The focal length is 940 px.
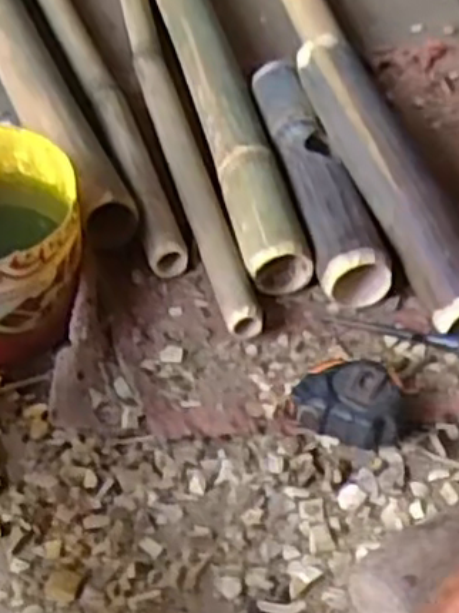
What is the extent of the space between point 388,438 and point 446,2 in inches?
24.10

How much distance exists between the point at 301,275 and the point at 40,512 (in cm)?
25.6

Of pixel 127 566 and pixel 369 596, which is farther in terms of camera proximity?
pixel 127 566

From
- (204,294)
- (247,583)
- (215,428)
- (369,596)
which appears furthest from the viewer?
(204,294)

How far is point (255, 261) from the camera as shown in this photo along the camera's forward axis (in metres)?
0.680

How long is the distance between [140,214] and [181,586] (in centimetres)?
29.9

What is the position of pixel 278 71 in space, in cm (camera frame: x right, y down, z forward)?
(4.2, -19.9, 81.8)

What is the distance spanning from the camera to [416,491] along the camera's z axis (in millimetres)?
588

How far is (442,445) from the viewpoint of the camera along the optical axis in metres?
0.610

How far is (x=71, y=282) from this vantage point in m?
0.664

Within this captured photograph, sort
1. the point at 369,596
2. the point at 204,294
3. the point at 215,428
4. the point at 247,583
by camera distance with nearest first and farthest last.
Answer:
1. the point at 369,596
2. the point at 247,583
3. the point at 215,428
4. the point at 204,294

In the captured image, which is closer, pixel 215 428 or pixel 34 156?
pixel 215 428

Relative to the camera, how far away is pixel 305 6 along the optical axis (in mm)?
965

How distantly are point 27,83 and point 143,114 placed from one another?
105 millimetres

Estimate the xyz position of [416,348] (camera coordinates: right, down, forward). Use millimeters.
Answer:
(132, 30, 661)

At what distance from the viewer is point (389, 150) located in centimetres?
70.4

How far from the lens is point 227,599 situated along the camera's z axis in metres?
0.534

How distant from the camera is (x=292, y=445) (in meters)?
0.610

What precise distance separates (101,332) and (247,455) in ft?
0.441

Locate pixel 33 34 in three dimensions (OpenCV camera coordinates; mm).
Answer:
(-187, -257, 913)

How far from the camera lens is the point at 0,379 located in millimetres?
648

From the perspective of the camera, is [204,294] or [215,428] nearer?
[215,428]

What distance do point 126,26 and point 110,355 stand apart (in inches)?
17.88
